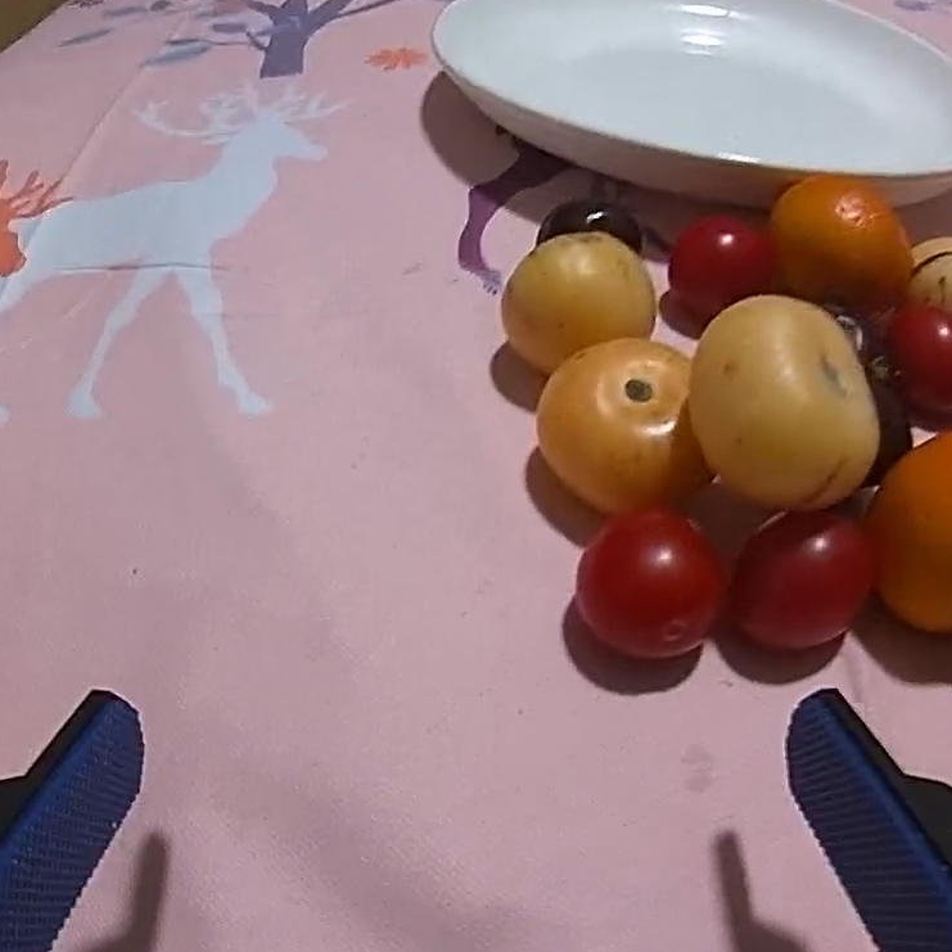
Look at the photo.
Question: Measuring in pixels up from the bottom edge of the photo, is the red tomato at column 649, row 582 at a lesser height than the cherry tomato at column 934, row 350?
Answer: Yes

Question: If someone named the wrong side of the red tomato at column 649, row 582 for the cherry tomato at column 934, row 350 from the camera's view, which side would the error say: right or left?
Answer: Left

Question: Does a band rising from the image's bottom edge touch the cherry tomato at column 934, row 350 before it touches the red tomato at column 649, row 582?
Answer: No

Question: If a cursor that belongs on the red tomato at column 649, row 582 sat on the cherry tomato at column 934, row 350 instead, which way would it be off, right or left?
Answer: Right

